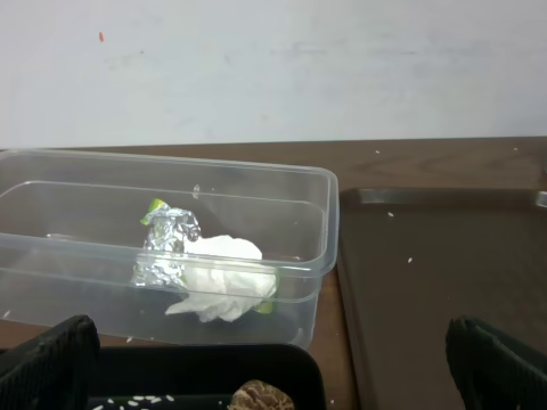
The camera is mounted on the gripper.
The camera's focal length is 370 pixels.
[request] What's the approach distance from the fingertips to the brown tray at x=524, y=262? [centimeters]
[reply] About 22.9 cm
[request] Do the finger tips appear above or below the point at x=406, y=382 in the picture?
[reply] Above
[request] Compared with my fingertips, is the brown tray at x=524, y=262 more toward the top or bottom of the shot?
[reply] Top
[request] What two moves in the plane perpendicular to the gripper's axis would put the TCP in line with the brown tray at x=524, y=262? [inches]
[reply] Right: 9.7 in, then down: 5.4 in
